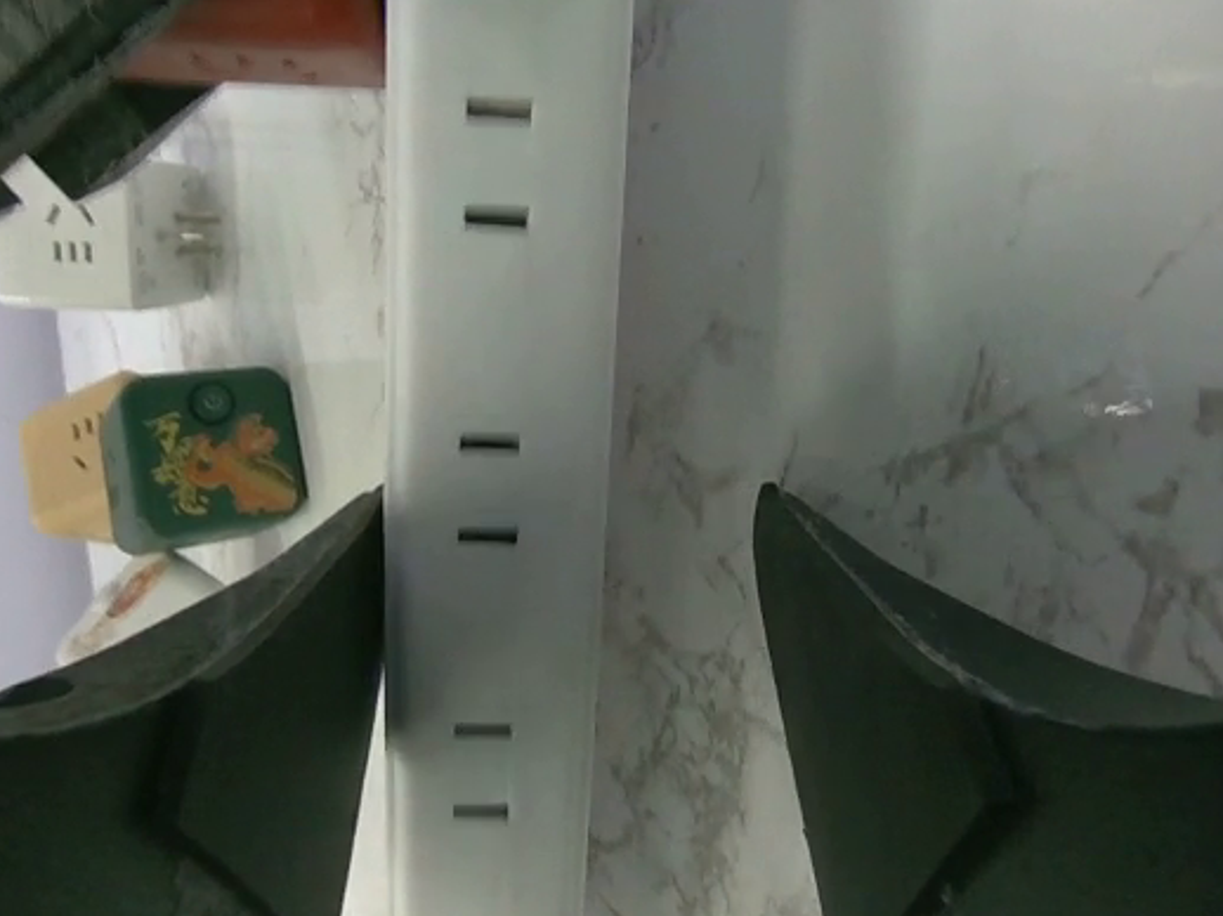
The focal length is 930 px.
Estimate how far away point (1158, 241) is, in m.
0.103
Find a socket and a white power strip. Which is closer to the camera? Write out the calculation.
Socket: pixel (62, 435), depth: about 38.6 cm
White power strip: pixel (508, 62), depth: about 10.8 cm
Compare the depths: 10.8 < 38.6
Answer: white power strip
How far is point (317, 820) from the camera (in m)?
0.105
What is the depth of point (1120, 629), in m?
0.110
